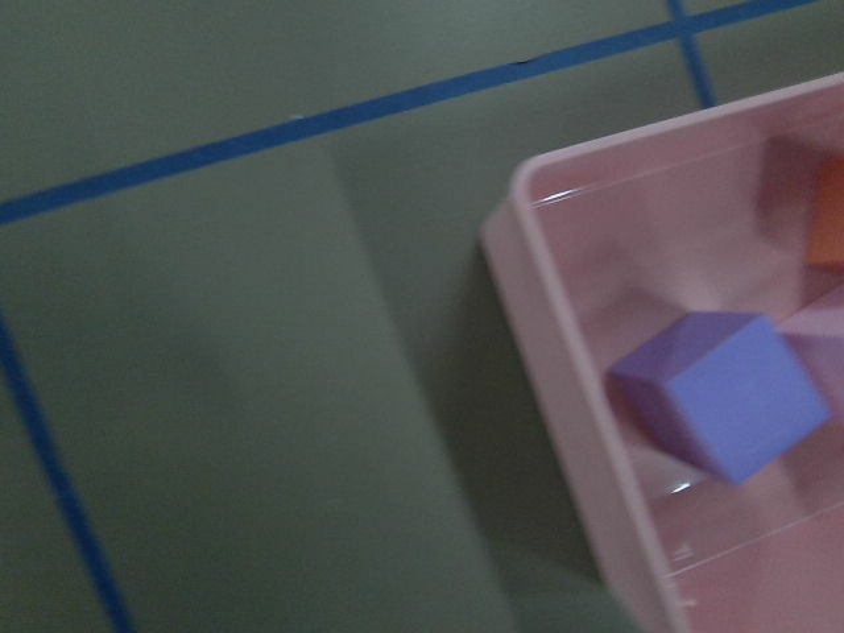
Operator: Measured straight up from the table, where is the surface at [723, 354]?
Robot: 6.9 centimetres
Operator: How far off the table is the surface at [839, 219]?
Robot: 2.3 centimetres
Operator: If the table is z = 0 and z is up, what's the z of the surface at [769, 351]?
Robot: 6.9 centimetres
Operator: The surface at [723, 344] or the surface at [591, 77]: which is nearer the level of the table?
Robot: the surface at [591, 77]
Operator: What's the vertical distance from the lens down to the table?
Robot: 33.3 centimetres
